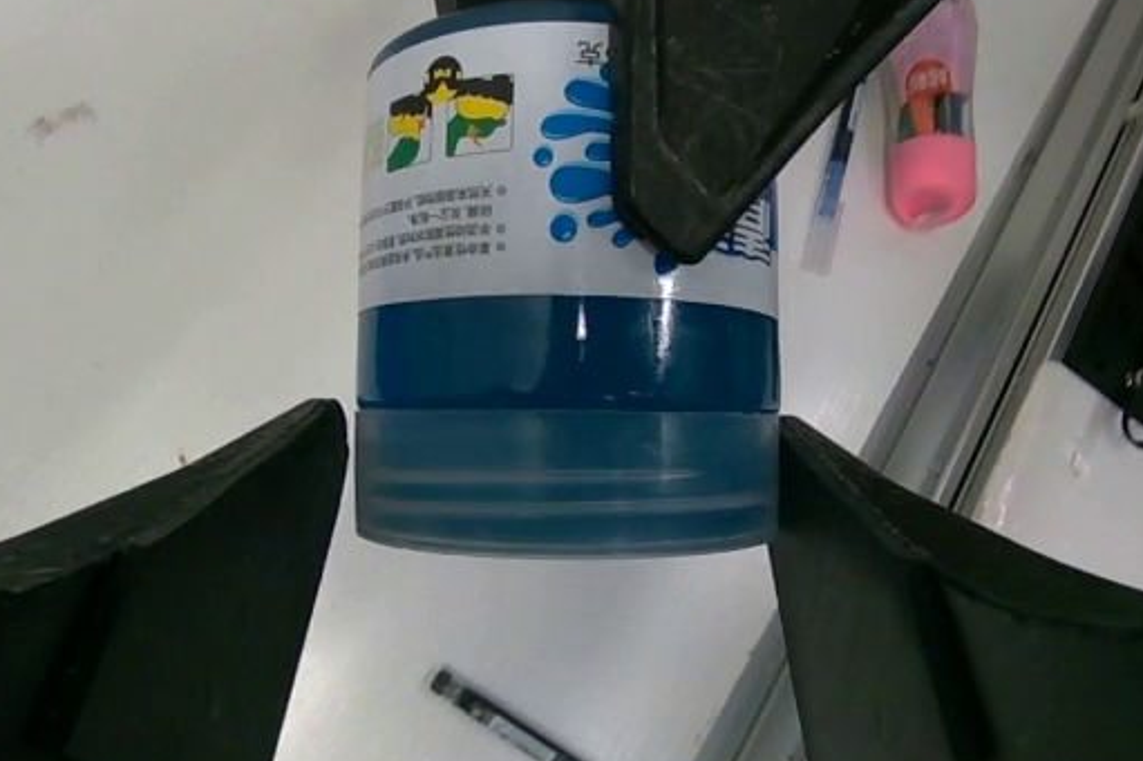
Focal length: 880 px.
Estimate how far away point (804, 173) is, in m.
0.466
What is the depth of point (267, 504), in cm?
11.7
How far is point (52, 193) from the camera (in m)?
0.368
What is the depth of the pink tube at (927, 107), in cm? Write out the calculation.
Actual size: about 3.7 cm
Edge pixels: (895, 107), (969, 107)
Size in the image = 969 - 895 = 74 px
Distance = focal length * actual size / size in the image = 880 * 3.7 / 74 = 44.0 cm
